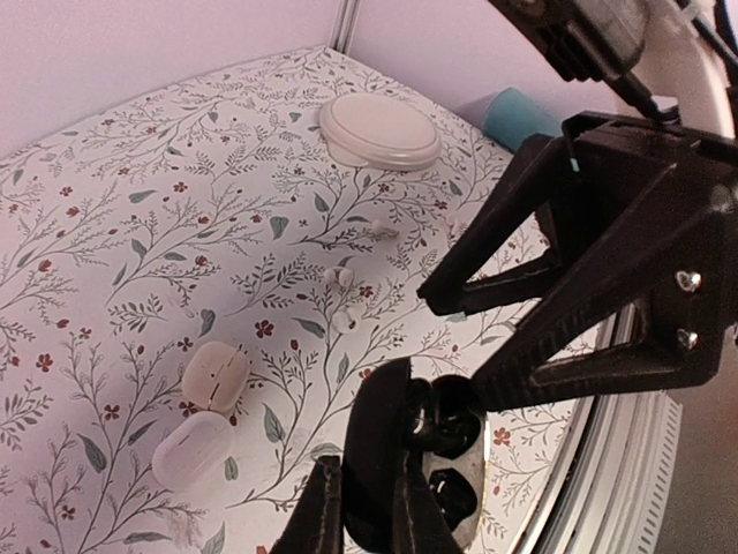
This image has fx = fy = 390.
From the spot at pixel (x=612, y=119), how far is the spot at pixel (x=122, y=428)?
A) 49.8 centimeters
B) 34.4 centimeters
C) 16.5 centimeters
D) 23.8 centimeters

B

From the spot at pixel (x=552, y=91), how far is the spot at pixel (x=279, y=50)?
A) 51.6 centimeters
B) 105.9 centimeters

A

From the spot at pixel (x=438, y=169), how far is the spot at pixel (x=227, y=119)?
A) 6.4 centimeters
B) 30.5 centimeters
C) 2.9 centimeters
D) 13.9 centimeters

B

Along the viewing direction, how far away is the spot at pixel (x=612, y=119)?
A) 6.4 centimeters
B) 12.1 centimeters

B

